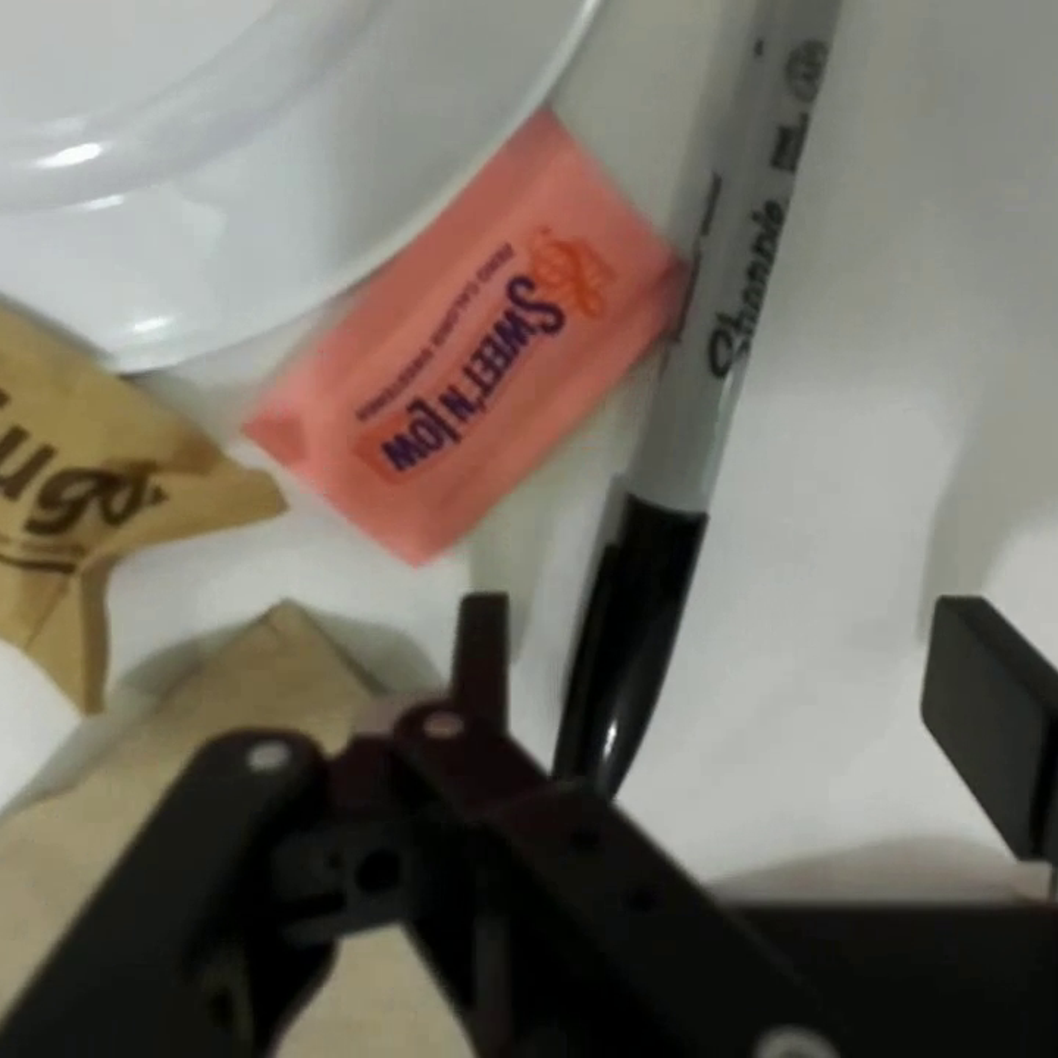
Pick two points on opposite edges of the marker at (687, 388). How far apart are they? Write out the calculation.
Actual size: about 1.1 cm
Opposite edges: (657, 380), (735, 401)
Size in the image = sqrt((735 - 657)^2 + (401 - 380)^2) = 81 px
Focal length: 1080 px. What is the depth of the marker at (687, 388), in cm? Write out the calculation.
Distance from the camera = focal length * actual size / size in the image = 1080 * 1.1 / 81 = 14.7 cm
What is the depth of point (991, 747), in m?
0.145
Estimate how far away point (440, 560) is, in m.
0.165
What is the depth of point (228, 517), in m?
0.149
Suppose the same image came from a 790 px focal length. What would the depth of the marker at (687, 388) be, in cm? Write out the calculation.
Distance from the camera = focal length * actual size / size in the image = 790 * 1.1 / 81 = 10.7 cm
